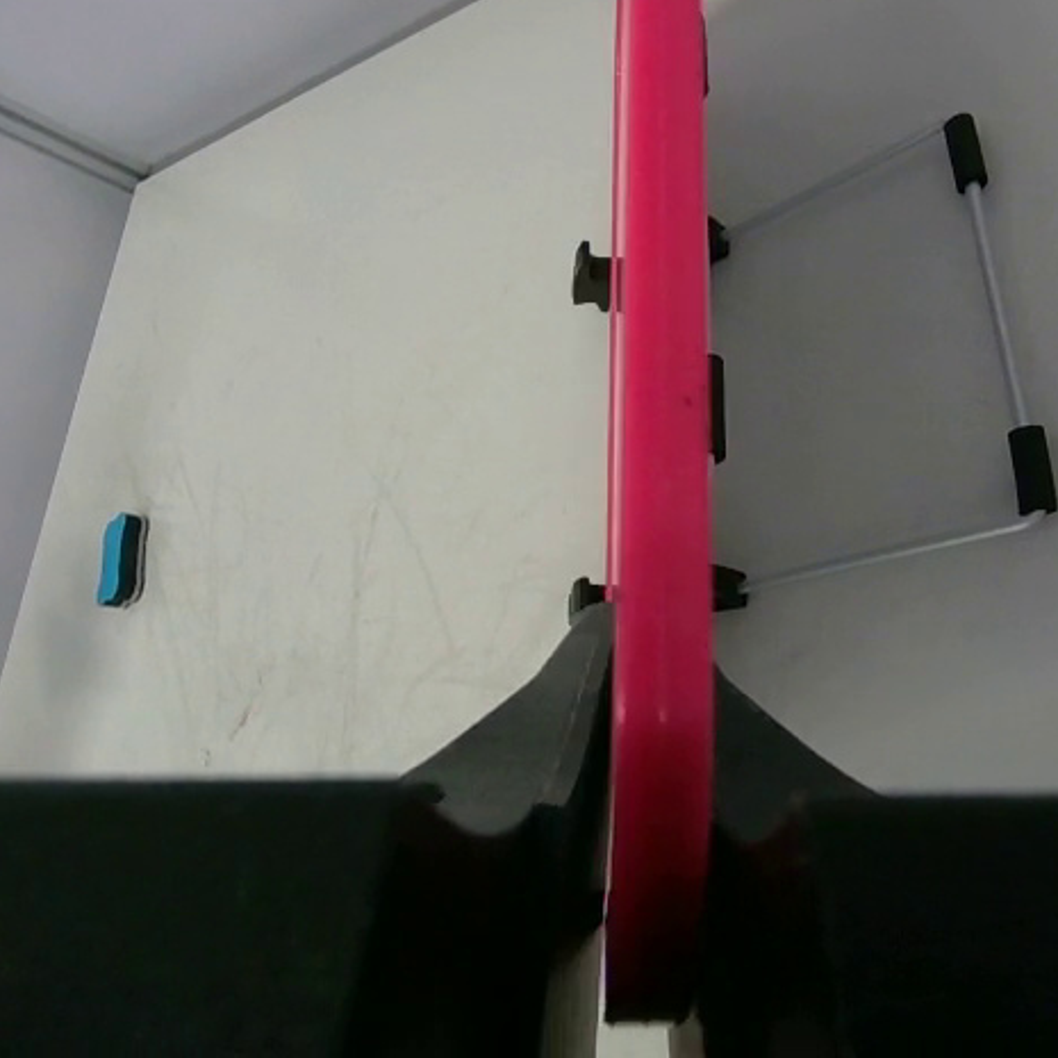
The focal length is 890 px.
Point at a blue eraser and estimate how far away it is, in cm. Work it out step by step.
Pixel: (121, 569)
Edge pixels: (118, 605), (128, 515)
Size in the image = √((128 - 118)² + (605 - 515)²) = 91 px
Real size ≈ 7.1 cm
Distance = focal length × real size / size in the image = 890 × 7.1 / 91 = 69.4 cm
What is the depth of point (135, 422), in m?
0.776
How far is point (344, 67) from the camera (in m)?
0.683
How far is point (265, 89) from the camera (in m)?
0.742
